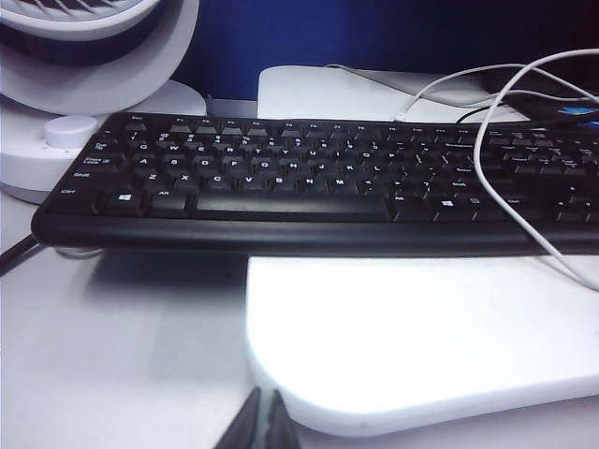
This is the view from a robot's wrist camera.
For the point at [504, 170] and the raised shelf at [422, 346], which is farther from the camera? point at [504, 170]
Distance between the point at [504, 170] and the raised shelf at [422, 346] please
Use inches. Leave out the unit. 6.0
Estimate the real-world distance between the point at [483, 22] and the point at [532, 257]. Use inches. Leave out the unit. 15.1
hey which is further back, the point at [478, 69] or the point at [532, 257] point at [478, 69]
